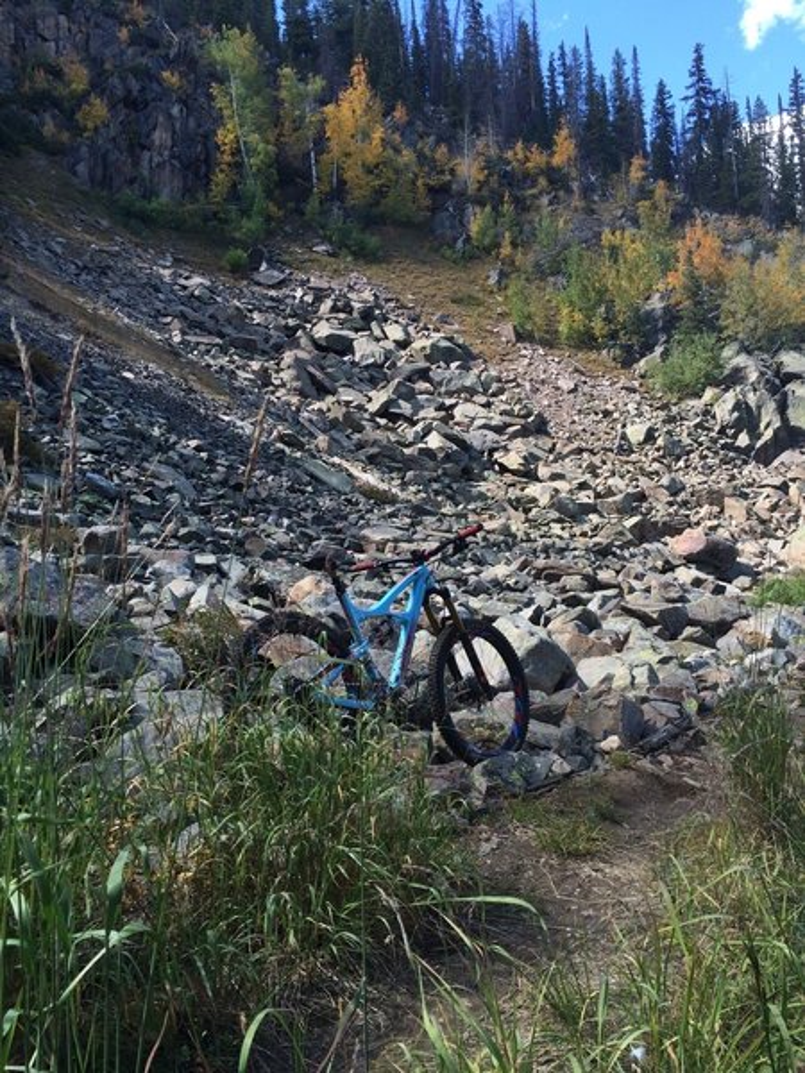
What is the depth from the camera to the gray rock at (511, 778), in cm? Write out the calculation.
Edges: (471, 780), (551, 768)
Physical span across the view ≈ 36.1 cm
Span in the image = sqrt((551 - 471)^2 + (780 - 768)^2) = 81 px
Focal length ≈ 880 px
Distance from the camera = focal length * physical span / span in the image = 880 * 36.1 / 81 = 392.2 cm
